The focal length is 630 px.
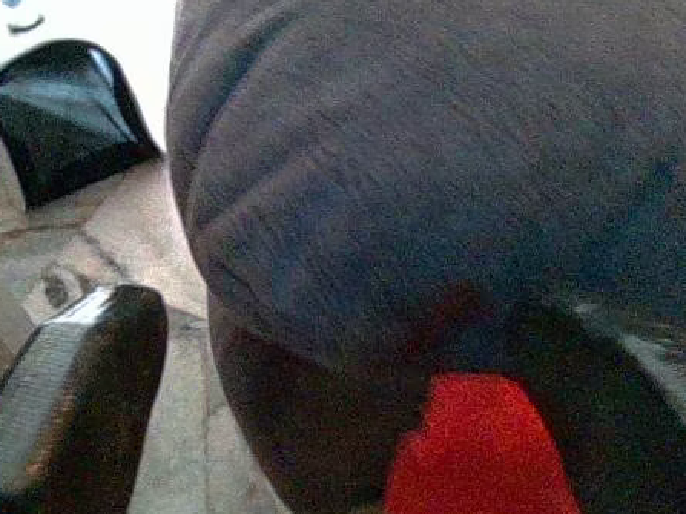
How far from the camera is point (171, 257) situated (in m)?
0.830

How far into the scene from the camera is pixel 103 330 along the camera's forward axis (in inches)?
2.95

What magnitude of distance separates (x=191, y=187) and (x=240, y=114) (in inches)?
1.01

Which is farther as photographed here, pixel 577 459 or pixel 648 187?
pixel 648 187

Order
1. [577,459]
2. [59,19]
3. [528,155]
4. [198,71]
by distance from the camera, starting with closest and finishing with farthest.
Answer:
[577,459] → [528,155] → [198,71] → [59,19]

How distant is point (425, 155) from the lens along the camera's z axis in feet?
0.407

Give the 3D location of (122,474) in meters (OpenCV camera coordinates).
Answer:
(-0.028, 0.027, 0.075)

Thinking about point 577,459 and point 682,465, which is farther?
point 577,459

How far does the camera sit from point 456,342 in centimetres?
13.1

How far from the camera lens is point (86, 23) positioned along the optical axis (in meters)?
0.773

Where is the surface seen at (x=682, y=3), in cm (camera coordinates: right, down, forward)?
(7.3, -5.5, 13.9)

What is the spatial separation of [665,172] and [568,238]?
24 mm

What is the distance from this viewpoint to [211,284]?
15.1cm

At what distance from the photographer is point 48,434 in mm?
58

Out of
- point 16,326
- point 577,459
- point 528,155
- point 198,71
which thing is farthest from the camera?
point 16,326

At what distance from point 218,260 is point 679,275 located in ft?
0.323

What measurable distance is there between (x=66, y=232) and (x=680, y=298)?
86.9 centimetres

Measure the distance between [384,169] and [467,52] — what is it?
0.030 metres

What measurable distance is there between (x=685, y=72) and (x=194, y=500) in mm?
650

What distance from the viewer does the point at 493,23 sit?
0.133 meters

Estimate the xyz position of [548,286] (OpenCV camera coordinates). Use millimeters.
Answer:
(41, 6, 126)

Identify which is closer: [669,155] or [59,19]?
[669,155]

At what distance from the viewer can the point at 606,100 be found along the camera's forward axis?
4.97 inches
